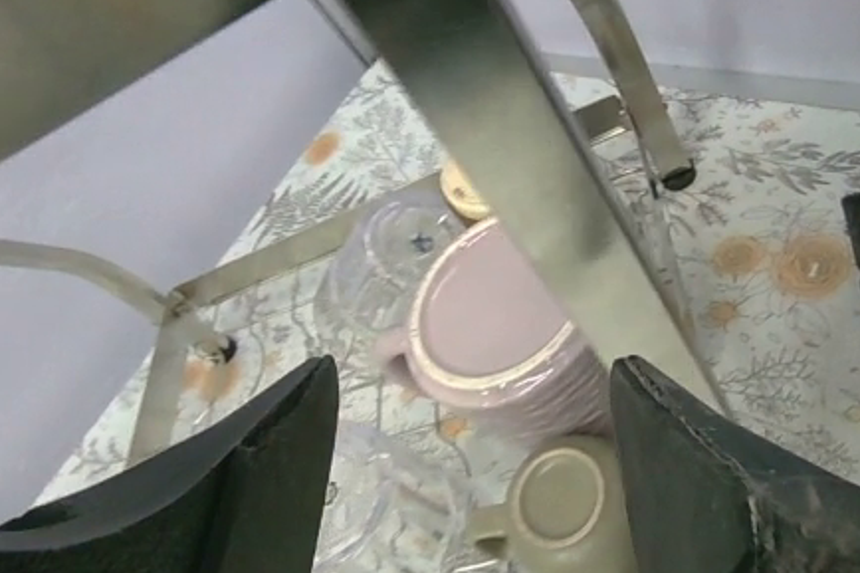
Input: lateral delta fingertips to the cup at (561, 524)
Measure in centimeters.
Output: right: 3
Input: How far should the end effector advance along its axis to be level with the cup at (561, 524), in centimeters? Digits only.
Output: 4
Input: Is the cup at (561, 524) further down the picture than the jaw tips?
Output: yes
